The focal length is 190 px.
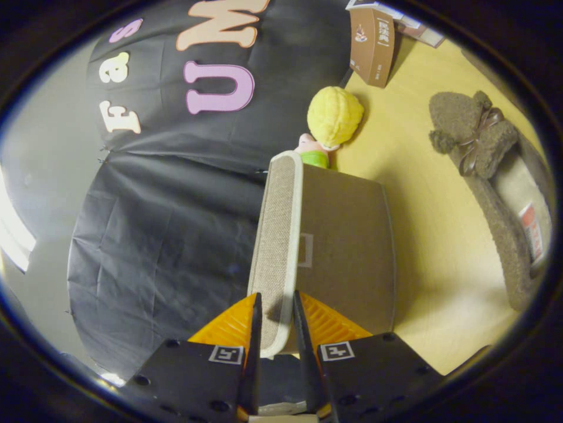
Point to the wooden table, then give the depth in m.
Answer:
(425,235), 0.199 m

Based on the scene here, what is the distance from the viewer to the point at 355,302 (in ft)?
0.579

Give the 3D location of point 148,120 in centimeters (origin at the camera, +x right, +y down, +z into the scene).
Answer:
(-69.0, -55.8, 72.0)

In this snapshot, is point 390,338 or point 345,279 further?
point 345,279

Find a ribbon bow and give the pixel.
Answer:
(471,142)

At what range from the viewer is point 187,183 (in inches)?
35.04

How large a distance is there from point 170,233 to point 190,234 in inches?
4.21

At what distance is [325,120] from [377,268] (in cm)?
34.2

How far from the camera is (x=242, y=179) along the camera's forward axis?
2.991 feet

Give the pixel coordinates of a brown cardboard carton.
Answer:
(373, 47)

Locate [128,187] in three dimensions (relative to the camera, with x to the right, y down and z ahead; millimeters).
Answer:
(-902, -178, 864)

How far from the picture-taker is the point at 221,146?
34.39 inches

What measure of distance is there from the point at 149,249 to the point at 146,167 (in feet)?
1.787

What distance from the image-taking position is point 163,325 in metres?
0.619

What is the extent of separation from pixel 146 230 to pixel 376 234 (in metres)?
0.977

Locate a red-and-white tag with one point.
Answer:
[532, 232]

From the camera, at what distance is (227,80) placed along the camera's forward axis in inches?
21.99

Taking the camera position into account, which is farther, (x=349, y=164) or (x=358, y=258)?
(x=349, y=164)

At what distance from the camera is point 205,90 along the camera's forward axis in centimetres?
59.8

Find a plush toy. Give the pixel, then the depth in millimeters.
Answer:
(334, 117), 345 millimeters

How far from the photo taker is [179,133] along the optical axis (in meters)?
0.820

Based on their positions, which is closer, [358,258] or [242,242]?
[358,258]

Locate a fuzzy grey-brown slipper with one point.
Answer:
[489,194]
